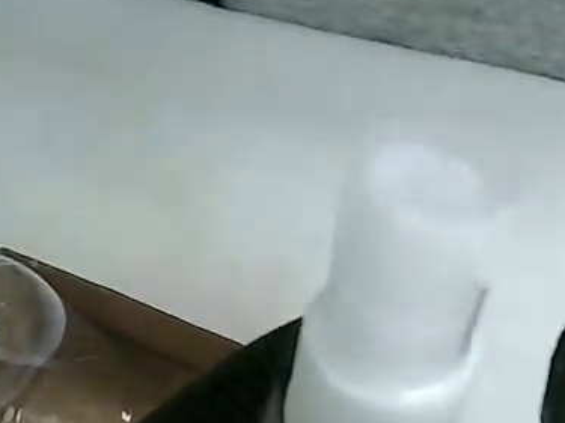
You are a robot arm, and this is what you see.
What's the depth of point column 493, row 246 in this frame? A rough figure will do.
around 0.24 m

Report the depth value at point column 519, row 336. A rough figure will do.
around 0.22 m

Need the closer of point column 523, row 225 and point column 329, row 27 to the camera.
point column 523, row 225

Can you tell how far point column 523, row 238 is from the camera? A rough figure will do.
around 0.24 m

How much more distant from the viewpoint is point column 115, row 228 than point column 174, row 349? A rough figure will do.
around 0.04 m

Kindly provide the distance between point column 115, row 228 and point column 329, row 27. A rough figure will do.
around 0.12 m

